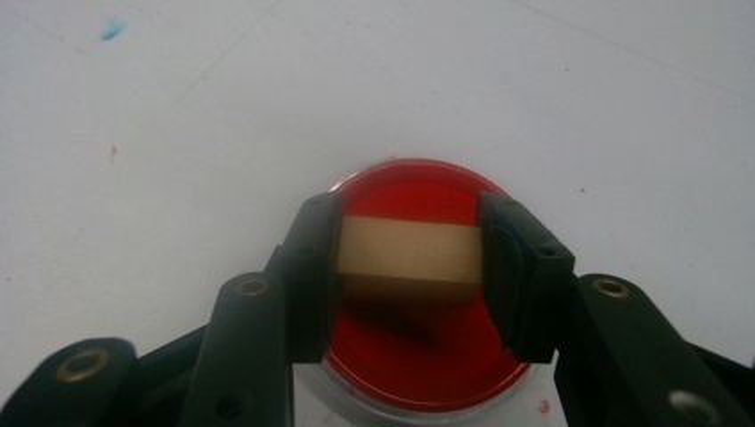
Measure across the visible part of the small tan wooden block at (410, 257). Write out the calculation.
Actual span ≈ 1.7 cm
Edge pixels: (407, 296), (413, 220)
Apparent span = √((413 - 407)² + (296 - 220)²) = 76 px
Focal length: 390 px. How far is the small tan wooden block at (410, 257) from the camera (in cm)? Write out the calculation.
Depth = focal length × actual span / apparent span = 390 × 1.7 / 76 = 8.7 cm
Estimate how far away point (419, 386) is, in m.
0.100
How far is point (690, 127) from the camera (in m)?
0.166
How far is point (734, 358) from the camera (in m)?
0.127
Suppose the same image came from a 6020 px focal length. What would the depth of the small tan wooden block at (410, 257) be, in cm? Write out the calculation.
Depth = focal length × actual span / apparent span = 6020 × 1.7 / 76 = 134.7 cm
